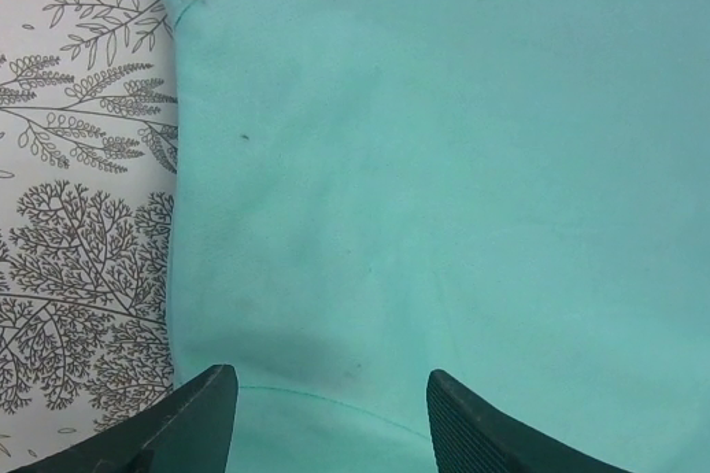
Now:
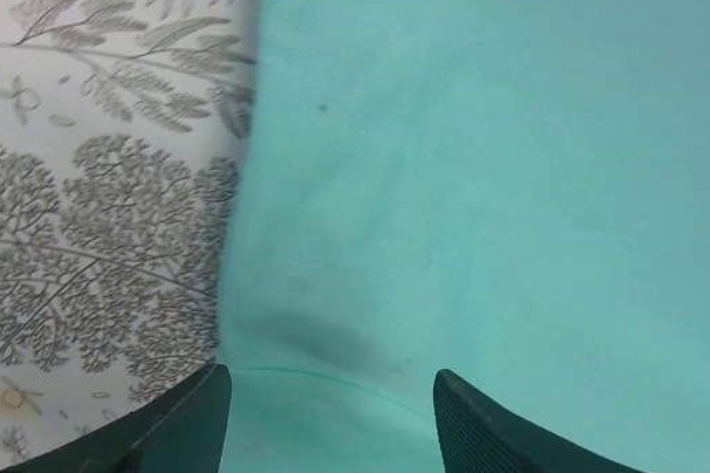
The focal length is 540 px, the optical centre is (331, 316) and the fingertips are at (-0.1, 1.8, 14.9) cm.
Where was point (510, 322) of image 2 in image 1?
[455, 320]
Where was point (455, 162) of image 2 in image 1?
[381, 173]
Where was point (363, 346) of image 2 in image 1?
[315, 357]
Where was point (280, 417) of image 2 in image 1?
[244, 434]
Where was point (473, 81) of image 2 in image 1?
[389, 97]
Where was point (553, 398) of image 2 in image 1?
[507, 389]
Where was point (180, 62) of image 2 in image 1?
[109, 108]
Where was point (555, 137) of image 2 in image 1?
[476, 139]
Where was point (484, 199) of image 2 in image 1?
[414, 205]
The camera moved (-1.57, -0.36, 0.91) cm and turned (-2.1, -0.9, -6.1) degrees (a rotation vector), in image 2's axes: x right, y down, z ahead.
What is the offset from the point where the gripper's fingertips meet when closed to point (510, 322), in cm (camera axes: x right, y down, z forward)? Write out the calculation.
Same point in image 1: (455, 320)
Lens distortion: small
With the camera's turn undone = (455, 320) rotated by (2.1, 0.9, 6.1) degrees = (464, 314)
Parallax in x = 464 - 510 = -46 px
Pixels from centre = 464 - 331 = 133 px
Depth = (focal length × move right - pixels from centre × move ahead) / parallax = (540 × (-1.57) - 133 × 0.91) / (-46) = (-847.8 - 121.03) / (-46) = -968.83 / (-46) = 21.1 cm
Right of the camera = (x - centre x) × depth / focal length = (510 - 331) × 21.1 / 540 = 7.0 cm
Down from the camera = (y - centre y) × depth / focal length = (322 - 316) × 21.1 / 540 = 0.2 cm
Offset = (right, down, depth) - fingertips = (7.0, 0.2, 21.1) - (-0.1, 1.8, 14.9) = (7.1, -1.6, 6.2) cm
Between the fingers? no
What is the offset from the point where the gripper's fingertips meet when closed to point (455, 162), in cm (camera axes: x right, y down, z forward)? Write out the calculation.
Same point in image 1: (381, 173)
Lens distortion: small
With the camera's turn undone = (381, 173) rotated by (2.1, 0.9, 6.1) degrees = (406, 158)
Parallax in x = 406 - 455 = -49 px
Pixels from centre = 406 - 331 = 75 px
Depth = (focal length × move right - pixels from centre × move ahead) / parallax = (540 × (-1.57) - 75 × 0.91) / (-49) = (-847.8 - 68.25) / (-49) = -916.05 / (-49) = 18.7 cm
Right of the camera = (x - centre x) × depth / focal length = (455 - 331) × 18.7 / 540 = 4.3 cm
Down from the camera = (y - centre y) × depth / focal length = (162 - 316) × 18.7 / 540 = -5.3 cm
Offset = (right, down, depth) - fingertips = (4.3, -5.3, 18.7) - (-0.1, 1.8, 14.9) = (4.4, -7.1, 3.8) cm
Between the fingers? no
